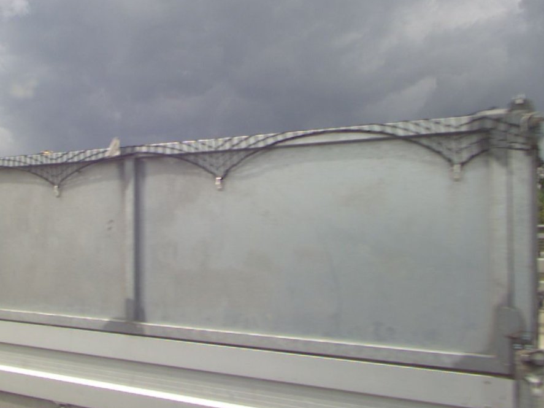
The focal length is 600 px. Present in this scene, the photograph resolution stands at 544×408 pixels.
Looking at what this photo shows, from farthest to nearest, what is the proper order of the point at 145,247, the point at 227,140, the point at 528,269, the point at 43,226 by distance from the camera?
1. the point at 43,226
2. the point at 145,247
3. the point at 227,140
4. the point at 528,269

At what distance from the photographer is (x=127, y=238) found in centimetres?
261

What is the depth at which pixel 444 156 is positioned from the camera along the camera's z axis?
7.12ft

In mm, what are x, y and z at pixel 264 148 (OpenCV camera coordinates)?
(-37, -203, 2347)

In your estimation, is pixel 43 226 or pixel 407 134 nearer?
pixel 407 134

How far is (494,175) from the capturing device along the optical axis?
2.12 metres

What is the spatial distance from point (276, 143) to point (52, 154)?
3.84 feet

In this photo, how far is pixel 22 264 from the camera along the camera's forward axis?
2.84 m

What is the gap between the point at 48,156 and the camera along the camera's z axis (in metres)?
2.76

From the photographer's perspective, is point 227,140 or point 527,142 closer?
point 527,142

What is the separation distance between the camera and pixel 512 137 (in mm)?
2109

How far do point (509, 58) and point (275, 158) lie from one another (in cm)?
84

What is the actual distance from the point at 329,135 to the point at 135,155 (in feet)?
2.84

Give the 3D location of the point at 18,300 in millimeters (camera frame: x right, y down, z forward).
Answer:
(-1263, 465, 2847)

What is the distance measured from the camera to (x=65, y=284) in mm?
2758

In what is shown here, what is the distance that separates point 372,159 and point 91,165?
127cm

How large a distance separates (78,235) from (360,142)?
135cm

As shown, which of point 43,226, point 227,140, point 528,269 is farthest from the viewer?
point 43,226

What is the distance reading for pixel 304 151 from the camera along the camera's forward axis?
2.31 m

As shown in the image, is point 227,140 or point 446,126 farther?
point 227,140

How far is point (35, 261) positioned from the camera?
282 cm

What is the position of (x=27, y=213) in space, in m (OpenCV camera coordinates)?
(-1.21, 0.04, 2.84)

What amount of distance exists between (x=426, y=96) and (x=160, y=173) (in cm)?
109
